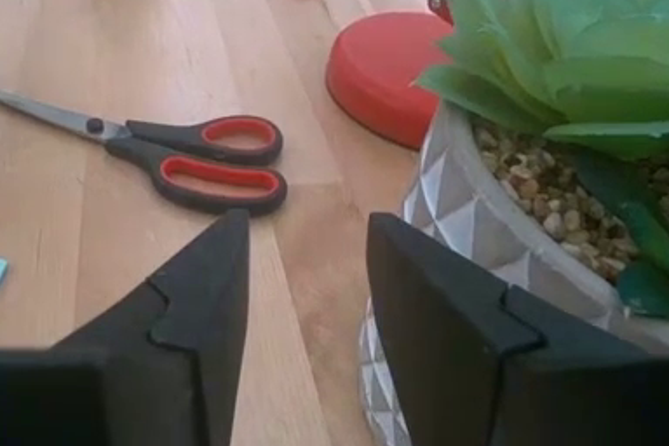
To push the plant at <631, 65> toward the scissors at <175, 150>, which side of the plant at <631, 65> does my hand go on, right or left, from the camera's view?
right

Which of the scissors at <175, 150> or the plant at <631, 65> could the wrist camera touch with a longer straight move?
the scissors

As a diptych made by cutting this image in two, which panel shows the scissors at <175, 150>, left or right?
left

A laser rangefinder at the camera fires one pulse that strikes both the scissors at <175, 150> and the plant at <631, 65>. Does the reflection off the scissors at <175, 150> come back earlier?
no

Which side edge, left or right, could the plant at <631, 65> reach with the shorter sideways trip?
right

